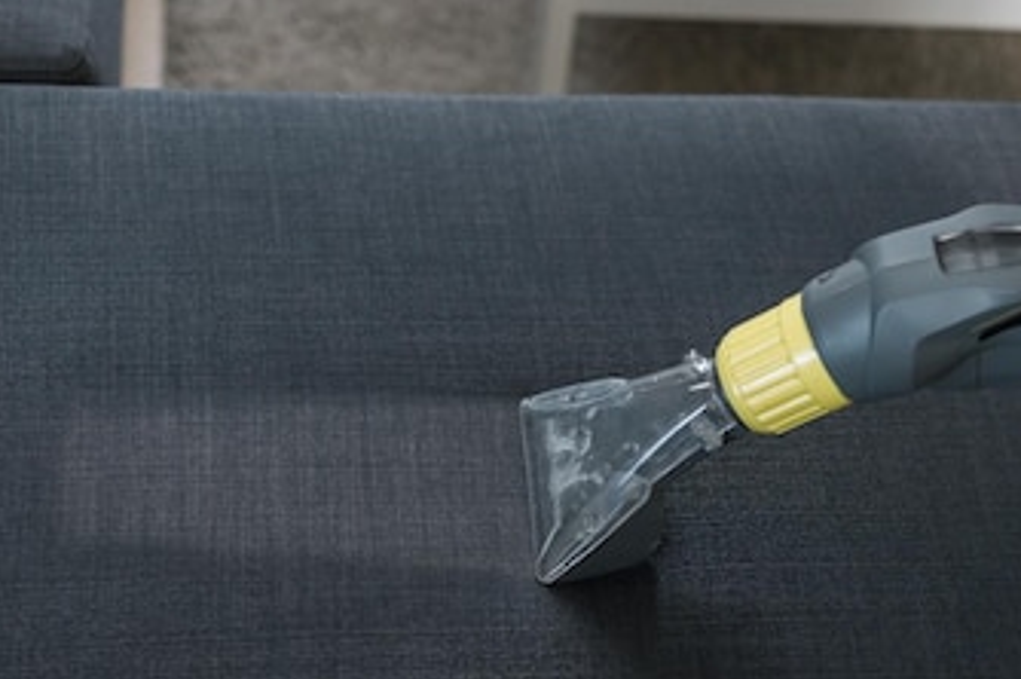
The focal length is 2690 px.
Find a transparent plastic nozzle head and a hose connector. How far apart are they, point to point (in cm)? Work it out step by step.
Transparent plastic nozzle head: pixel (615, 463), depth: about 131.1 cm
Hose connector: pixel (777, 371), depth: about 123.2 cm
Gap in the image plane: about 8.2 cm
Depth gap = 131.1 - 123.2 = 7.9 cm
Distance = sqrt(gap in the image plane^2 + depth gap^2) = sqrt(8.2^2 + 7.9^2) = 11.4 cm
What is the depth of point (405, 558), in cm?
133.5
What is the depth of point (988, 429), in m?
1.418
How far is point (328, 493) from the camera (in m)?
1.351
